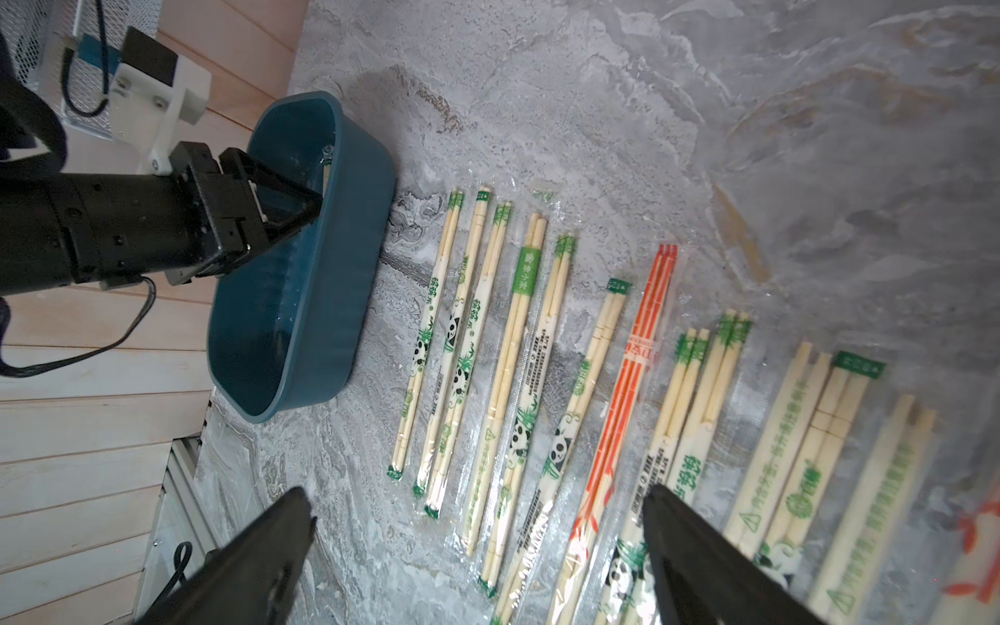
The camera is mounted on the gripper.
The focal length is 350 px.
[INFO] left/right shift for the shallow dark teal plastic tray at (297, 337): Left 0.13 m.
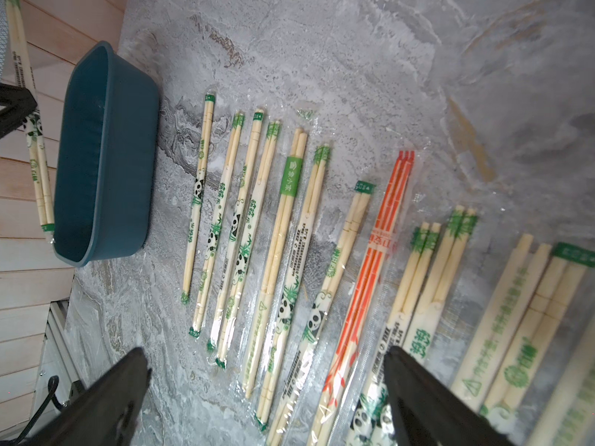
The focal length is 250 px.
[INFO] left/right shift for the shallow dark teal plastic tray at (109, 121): Left 0.17 m.
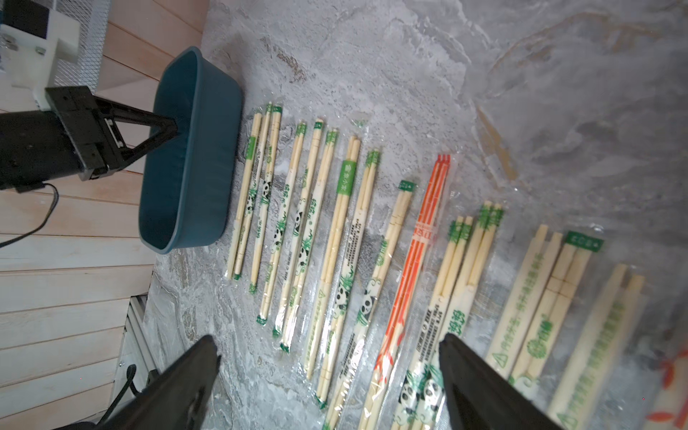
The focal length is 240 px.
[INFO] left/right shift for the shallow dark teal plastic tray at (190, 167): Left 0.16 m.
